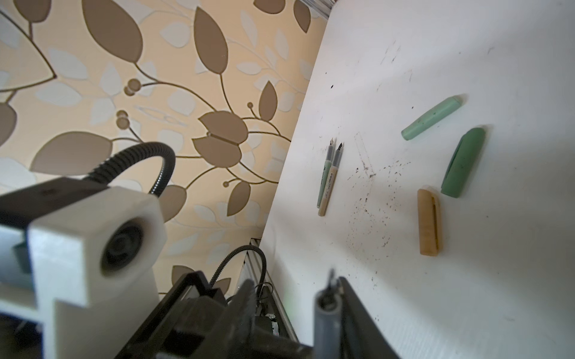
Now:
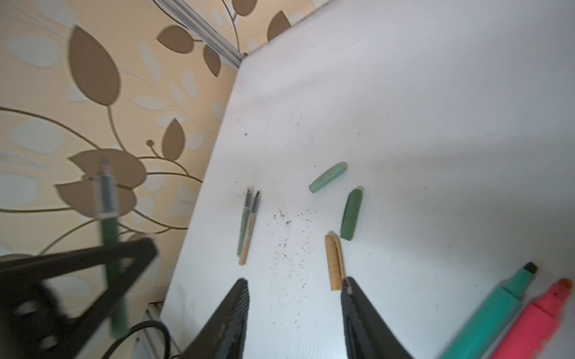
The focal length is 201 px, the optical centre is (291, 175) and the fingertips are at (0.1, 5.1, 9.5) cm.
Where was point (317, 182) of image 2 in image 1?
[414, 126]
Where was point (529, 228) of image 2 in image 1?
out of view
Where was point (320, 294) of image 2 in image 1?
[405, 256]
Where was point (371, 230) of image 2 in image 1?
[498, 183]
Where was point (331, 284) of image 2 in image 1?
[420, 248]
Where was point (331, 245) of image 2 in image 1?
[425, 202]
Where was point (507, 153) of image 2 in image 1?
out of view
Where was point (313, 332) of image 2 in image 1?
[392, 294]
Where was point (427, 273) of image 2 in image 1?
out of view
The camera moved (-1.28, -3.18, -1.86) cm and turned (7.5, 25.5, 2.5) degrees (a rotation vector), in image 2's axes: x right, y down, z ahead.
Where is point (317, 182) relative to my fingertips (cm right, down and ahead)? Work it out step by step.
Same point in image 1: (414, 126)
Lens distortion: small, but non-square pixels can throw off triangulation
Depth: about 28.6 cm
Right of the camera = (x - centre x) * depth / focal length = (317 - 291) * 28.6 / 201 = 3.7 cm
Down from the camera = (y - centre y) * depth / focal length = (182 - 175) * 28.6 / 201 = 1.0 cm
Offset = (right, down, depth) - fingertips = (3.7, 1.0, 28.6) - (0.1, 5.1, 9.5) = (3.6, -4.1, 19.1) cm
Would the fingertips close on that exact spot? no
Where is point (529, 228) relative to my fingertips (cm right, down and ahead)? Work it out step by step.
Same point in image 1: out of view, so can't triangulate
Depth: about 15.5 cm
Right of the camera: about 18.4 cm
Down from the camera: about 3.8 cm
Offset = (right, down, depth) - fingertips = (18.4, 3.8, 15.5) - (0.1, 5.1, 9.5) = (18.3, -1.3, 6.0) cm
Would the fingertips close on that exact spot? no
